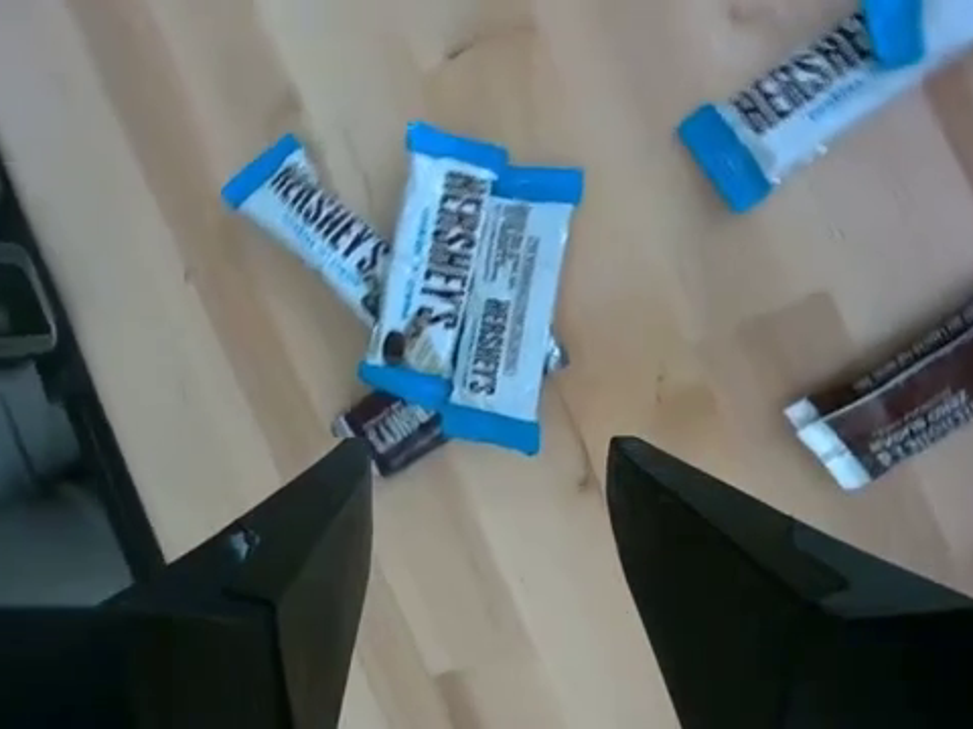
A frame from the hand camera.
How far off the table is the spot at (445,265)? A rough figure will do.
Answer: About 17 mm
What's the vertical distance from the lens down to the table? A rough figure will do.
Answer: About 225 mm
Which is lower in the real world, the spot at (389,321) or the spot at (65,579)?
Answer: The spot at (65,579)
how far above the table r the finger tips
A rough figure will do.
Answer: About 119 mm
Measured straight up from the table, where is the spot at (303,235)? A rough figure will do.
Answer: About 17 mm
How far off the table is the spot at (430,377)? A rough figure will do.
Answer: About 18 mm
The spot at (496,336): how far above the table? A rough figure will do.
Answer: About 19 mm
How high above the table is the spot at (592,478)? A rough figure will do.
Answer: About 0 mm
